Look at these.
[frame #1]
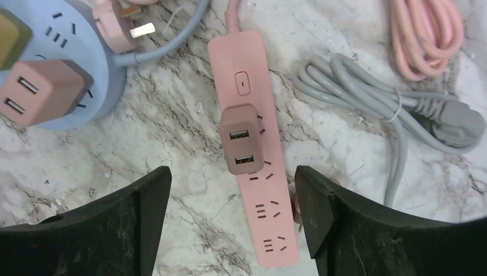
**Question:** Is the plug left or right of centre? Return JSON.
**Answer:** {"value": "left"}

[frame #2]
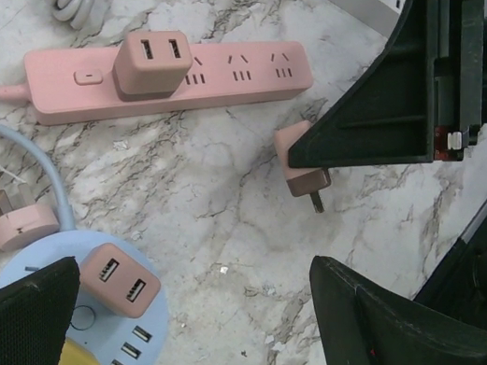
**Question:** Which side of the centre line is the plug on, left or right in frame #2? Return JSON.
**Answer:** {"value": "left"}

